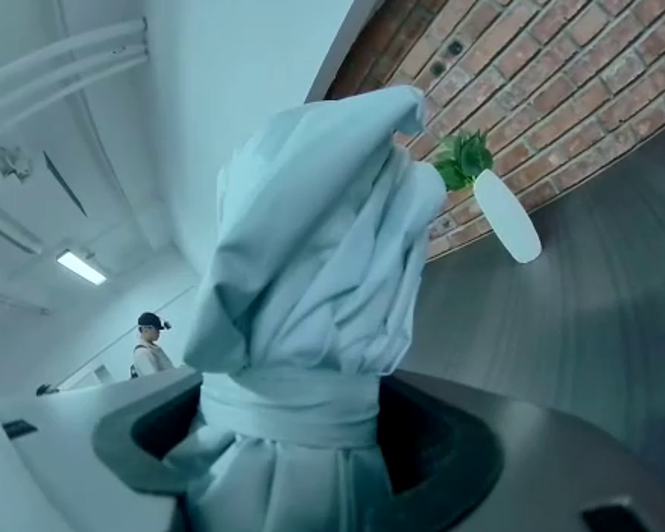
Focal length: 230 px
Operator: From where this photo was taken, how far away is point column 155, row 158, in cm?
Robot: around 196.4cm
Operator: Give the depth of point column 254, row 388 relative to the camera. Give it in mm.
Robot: around 79mm
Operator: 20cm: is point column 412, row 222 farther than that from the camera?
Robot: no
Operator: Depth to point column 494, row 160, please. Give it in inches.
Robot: around 21.4in
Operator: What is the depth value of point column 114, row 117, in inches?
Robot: around 50.1in
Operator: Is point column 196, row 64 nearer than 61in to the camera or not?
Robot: yes
